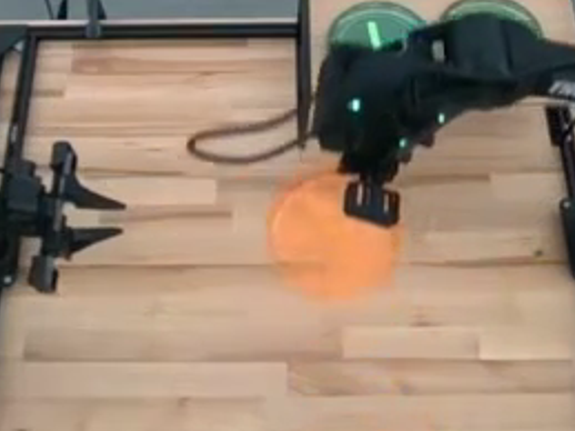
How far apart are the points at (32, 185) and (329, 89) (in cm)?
38.6
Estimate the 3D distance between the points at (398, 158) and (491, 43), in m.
0.18
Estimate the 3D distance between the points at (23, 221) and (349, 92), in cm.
43.9
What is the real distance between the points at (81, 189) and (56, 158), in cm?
4.9
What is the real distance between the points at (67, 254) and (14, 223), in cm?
7.6
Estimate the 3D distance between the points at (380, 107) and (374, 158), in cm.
10.8
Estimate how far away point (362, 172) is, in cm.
70.9
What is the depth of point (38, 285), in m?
0.81
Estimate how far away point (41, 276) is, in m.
0.81
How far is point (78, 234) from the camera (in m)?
0.85
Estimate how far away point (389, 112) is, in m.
0.62
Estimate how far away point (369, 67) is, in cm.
59.3
